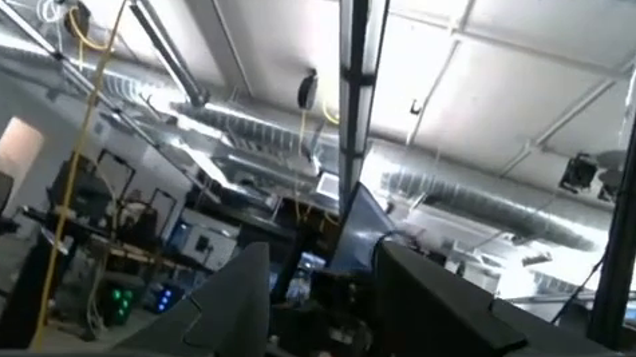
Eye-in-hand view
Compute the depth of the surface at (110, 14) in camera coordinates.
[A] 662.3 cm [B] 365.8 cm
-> B
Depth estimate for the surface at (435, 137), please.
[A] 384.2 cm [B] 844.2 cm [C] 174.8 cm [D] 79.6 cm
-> A
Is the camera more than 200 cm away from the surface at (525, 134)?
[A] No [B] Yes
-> B
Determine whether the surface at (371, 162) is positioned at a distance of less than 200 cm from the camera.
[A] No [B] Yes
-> A
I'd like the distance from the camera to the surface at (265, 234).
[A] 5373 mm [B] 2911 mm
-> A
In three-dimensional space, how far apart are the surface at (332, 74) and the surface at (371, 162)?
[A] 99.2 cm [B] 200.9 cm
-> A
